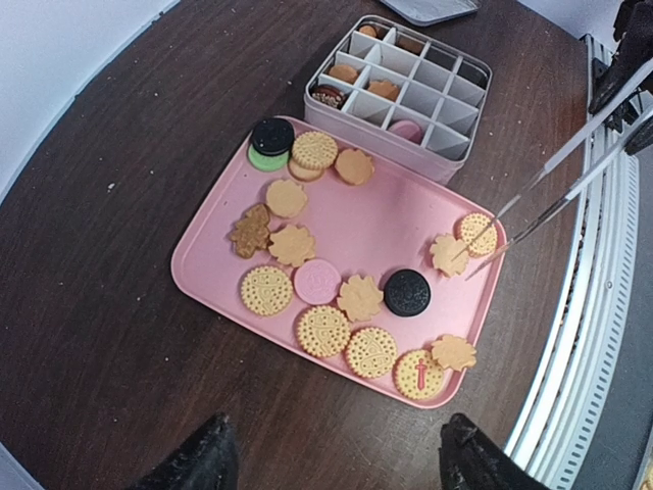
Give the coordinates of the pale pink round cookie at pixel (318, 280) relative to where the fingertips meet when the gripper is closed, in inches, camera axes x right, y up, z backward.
-0.7, 1.2, -9.0
